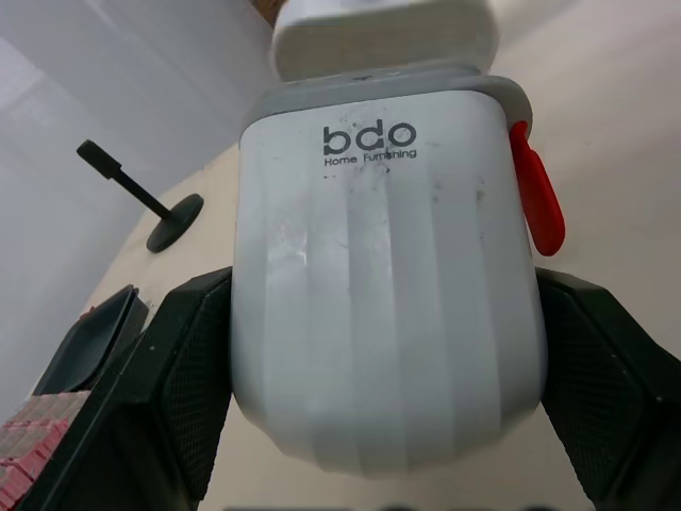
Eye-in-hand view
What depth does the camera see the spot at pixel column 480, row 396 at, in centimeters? 6.5 centimeters
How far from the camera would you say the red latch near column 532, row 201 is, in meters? 0.098 meters
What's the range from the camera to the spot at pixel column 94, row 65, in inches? 30.9 inches
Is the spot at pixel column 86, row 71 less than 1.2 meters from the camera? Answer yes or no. Yes
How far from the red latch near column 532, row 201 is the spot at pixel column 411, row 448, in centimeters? 6.4 centimeters
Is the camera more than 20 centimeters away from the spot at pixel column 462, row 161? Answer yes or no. No
